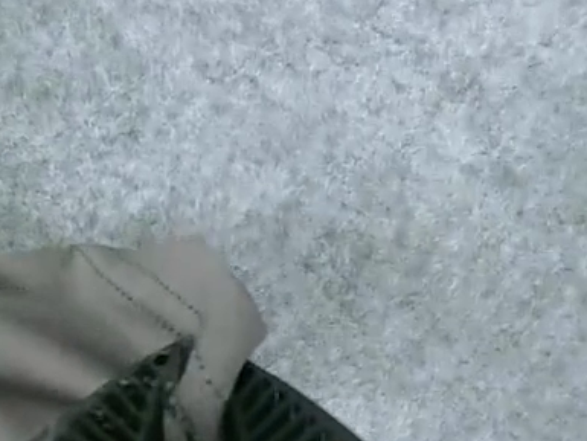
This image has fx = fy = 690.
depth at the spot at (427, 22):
21.8 centimeters.
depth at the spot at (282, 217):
21.4 centimeters.
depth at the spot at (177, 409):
12.4 centimeters.
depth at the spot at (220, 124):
20.8 centimeters.
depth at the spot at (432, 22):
21.8 centimeters.
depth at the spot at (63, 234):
20.0 centimeters.
